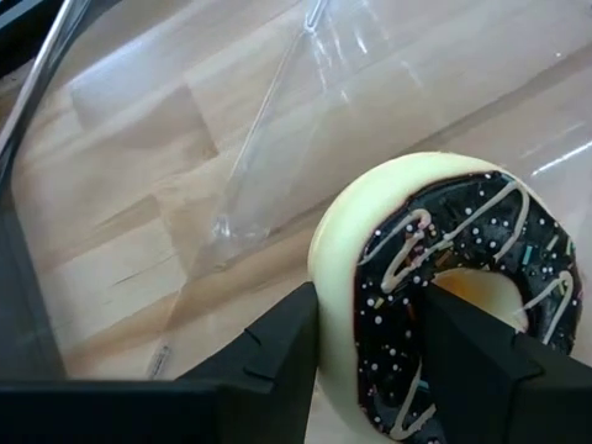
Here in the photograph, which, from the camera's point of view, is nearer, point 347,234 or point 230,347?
point 230,347

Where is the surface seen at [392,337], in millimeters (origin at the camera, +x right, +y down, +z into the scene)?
(22, 26, 89)

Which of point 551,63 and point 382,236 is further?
point 551,63

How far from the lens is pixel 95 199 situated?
19.1 centimetres

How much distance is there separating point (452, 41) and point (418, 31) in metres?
0.014

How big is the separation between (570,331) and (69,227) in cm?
20.2

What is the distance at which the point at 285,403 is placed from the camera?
0.209 ft

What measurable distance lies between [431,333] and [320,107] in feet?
0.353

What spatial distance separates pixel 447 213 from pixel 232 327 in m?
0.105

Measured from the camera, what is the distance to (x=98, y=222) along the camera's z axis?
18.8 cm

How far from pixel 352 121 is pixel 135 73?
107 millimetres

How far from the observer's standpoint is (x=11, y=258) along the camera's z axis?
7.57 inches

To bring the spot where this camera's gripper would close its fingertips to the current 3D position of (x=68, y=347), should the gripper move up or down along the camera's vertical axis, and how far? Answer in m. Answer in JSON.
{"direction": "down", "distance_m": 0.035}

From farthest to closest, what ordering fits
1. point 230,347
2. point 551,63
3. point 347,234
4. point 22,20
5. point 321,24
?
1. point 22,20
2. point 321,24
3. point 551,63
4. point 347,234
5. point 230,347

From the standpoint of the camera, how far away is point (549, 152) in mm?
137

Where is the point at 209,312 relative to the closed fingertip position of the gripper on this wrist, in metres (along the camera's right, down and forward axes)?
(-0.055, 0.017, 0.059)

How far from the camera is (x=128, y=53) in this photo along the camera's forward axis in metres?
0.197

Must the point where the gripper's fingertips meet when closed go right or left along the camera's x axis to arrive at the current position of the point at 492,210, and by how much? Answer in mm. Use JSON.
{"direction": "right", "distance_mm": 27}

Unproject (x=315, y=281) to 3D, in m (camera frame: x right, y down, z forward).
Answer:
(0.005, 0.015, 0.099)

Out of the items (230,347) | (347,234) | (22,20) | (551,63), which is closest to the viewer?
(230,347)

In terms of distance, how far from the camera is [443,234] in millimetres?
90

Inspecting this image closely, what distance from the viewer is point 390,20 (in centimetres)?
16.1

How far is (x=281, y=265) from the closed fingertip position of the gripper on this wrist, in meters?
0.059

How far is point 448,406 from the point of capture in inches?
3.11

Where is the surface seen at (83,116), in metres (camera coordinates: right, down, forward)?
(-0.100, -0.050, 0.199)

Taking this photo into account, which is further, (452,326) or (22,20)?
(22,20)

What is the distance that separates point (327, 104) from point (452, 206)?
8.9 cm
